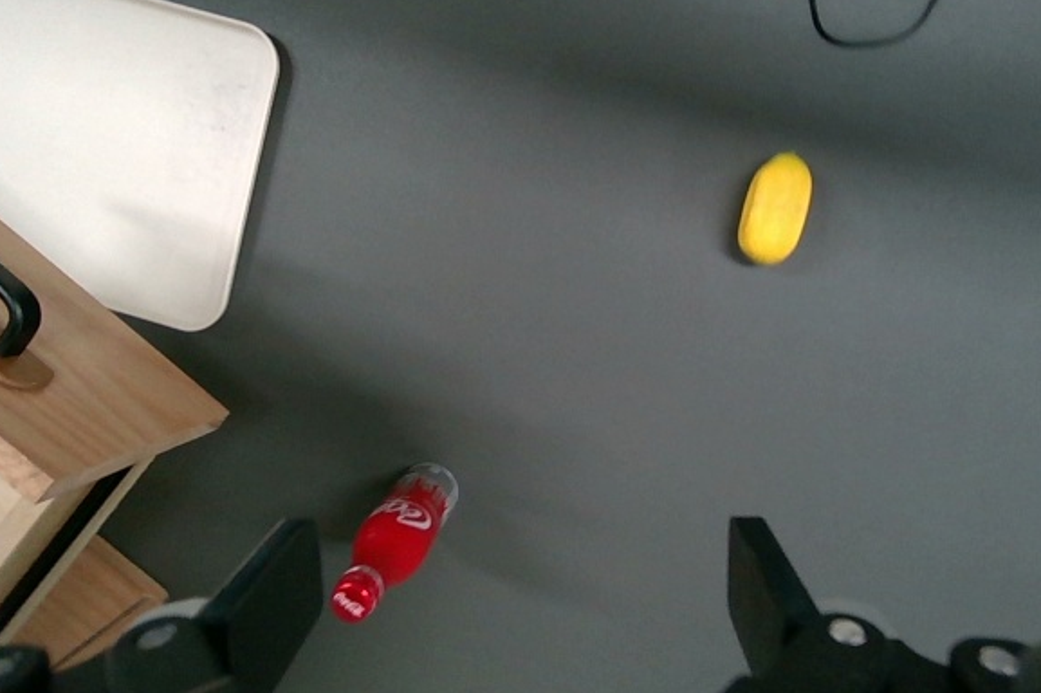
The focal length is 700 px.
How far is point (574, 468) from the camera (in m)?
0.611
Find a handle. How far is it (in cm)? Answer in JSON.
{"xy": [11, 300], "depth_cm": 34.2}
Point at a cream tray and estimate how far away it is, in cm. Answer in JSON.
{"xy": [101, 147], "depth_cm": 60.3}
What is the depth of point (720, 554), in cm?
61.1
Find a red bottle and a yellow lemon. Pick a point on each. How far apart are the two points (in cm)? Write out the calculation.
Red bottle: pixel (392, 542), depth ≈ 49.1 cm
Yellow lemon: pixel (774, 206), depth ≈ 53.9 cm
Gap in the image plane ≈ 37.5 cm
Depth gap = 53.9 - 49.1 = 4.8 cm
Total distance = √(gap in the image plane² + depth gap²) = √(37.5² + 4.8²) = 37.8 cm
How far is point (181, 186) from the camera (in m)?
0.603
